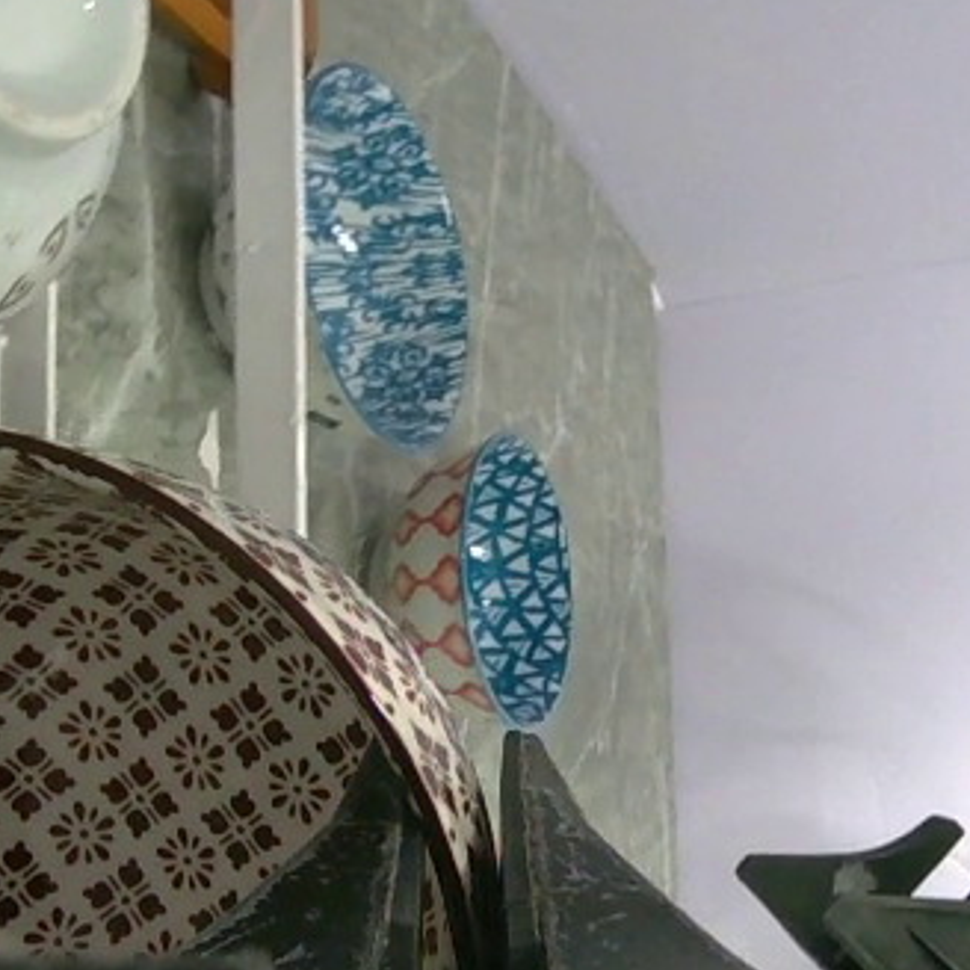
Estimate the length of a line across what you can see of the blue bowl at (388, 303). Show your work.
Physical size ~ 11.6 cm
Edges: (367, 72), (401, 443)
Size in the image = sqrt((401 - 367)**2 + (443 - 72)**2) = 373 px
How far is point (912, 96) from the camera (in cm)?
68.9
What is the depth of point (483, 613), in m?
0.495
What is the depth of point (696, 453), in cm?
97.4
